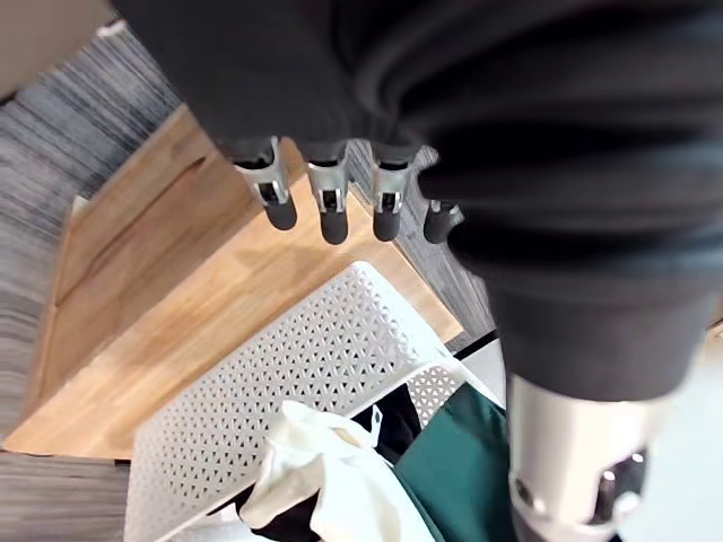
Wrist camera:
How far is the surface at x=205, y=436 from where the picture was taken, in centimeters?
34.5 cm
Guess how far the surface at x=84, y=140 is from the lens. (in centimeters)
56.7 cm
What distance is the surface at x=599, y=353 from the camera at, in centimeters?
6.3 cm
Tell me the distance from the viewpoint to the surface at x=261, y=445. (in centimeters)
30.6 cm
